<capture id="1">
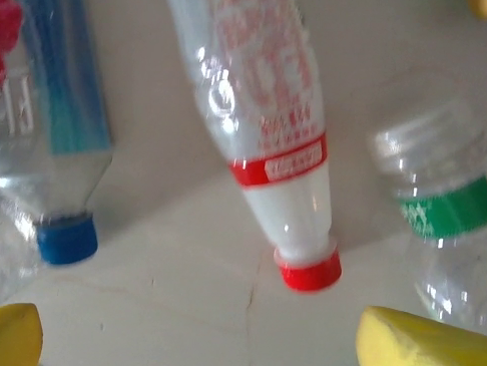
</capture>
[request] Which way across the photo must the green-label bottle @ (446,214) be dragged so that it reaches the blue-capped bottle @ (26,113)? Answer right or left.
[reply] Left.
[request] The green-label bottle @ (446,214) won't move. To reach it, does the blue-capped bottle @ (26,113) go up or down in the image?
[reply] Down.
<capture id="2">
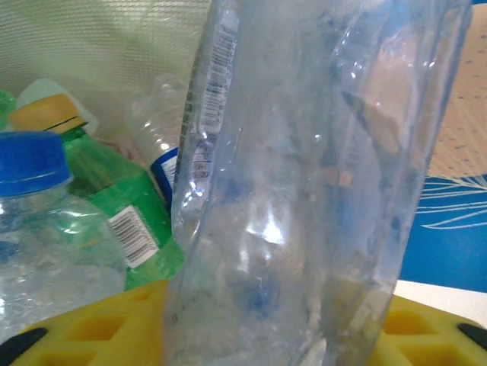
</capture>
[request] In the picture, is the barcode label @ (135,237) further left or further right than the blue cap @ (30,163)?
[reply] Right.
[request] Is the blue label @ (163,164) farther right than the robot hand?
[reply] Nope.
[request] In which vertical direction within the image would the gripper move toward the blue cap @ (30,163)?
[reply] Up.
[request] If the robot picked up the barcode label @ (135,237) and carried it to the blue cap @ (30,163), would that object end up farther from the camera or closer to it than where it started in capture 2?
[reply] Closer.
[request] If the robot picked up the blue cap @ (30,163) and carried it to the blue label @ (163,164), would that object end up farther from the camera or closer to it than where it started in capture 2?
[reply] Farther.
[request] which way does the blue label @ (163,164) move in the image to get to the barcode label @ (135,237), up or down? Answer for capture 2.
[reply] Down.
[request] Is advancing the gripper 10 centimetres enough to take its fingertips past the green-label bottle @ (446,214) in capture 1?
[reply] Yep.
